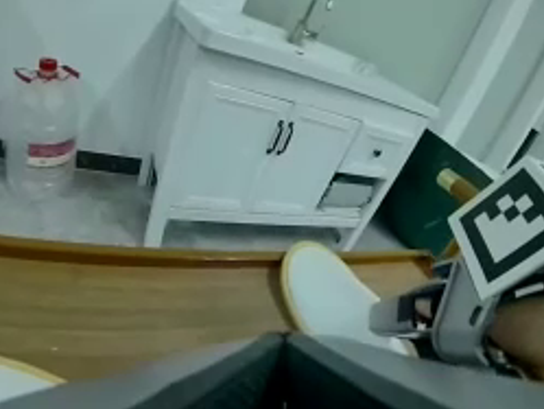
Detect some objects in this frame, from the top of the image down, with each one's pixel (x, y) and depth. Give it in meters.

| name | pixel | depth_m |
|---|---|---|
| large plastic water bottle | [44, 110] | 0.975 |
| white sink cabinet | [254, 127] | 1.010 |
| white round plate | [322, 294] | 0.329 |

